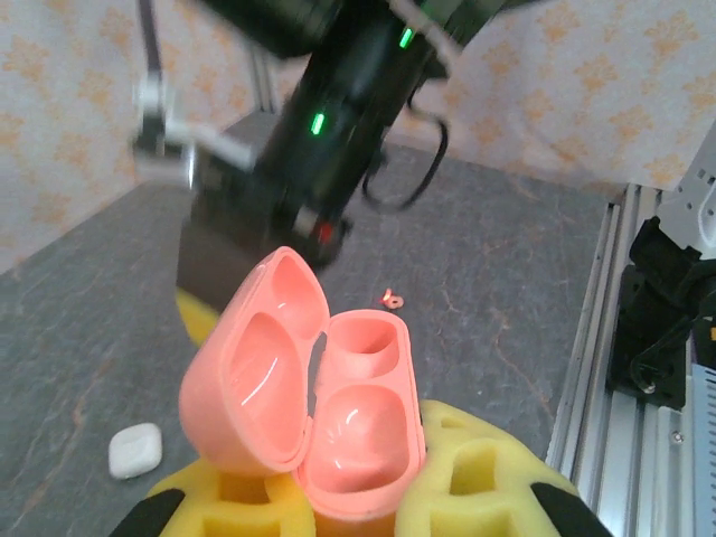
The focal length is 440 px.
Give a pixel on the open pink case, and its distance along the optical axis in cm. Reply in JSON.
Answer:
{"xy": [337, 415], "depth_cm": 8.1}

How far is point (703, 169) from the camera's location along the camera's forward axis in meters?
0.36

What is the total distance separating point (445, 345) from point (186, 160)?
355 millimetres

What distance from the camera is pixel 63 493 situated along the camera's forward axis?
389mm

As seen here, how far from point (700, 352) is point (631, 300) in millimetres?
86

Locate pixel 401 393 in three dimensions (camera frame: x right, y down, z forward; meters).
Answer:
(0.009, 0.023, 0.083)

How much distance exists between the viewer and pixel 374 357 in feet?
0.33

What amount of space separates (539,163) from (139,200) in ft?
2.24

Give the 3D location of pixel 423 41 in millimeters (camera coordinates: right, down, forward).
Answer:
(36, -116, 222)

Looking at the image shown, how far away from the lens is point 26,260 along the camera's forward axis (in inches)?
24.26

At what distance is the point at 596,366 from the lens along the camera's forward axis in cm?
47.4

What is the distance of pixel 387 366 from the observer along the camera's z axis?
0.311 feet

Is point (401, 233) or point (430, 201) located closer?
point (401, 233)

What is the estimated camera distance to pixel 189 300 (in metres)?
0.22

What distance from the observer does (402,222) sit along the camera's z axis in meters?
0.66

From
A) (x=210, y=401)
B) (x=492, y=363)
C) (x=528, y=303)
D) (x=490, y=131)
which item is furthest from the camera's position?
(x=490, y=131)

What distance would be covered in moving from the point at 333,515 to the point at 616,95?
76.7cm

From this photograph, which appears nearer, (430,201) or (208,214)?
(208,214)
